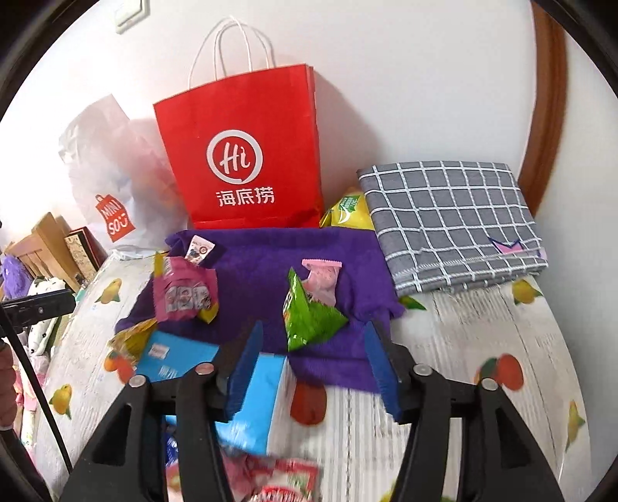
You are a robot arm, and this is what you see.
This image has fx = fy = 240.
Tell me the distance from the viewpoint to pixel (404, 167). 362 mm
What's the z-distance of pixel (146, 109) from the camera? 304 mm
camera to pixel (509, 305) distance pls 258 mm
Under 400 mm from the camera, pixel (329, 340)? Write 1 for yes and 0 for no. 1
